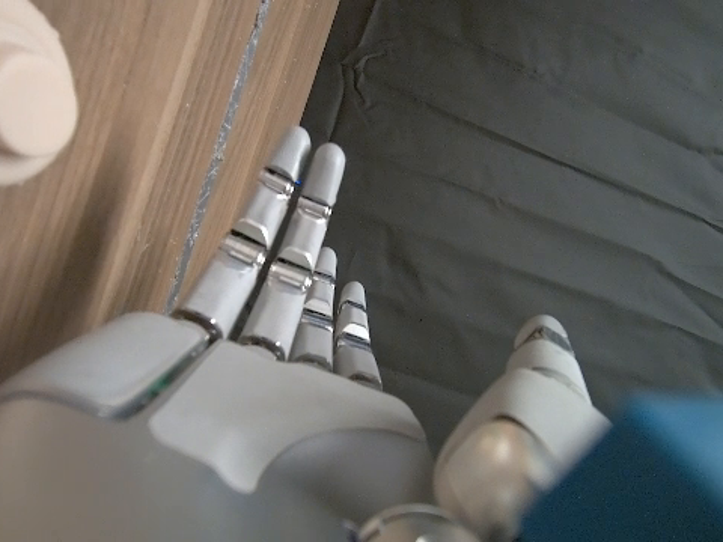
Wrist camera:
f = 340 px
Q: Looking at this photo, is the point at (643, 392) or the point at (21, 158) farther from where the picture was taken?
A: The point at (643, 392).
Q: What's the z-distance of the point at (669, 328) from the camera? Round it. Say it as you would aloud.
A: Twenty-three inches.
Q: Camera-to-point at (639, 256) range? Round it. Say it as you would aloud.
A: Twenty-two inches.
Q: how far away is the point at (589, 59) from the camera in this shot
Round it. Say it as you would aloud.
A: Twenty-two inches.
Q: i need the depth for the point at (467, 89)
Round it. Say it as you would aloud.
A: Twenty-one inches.
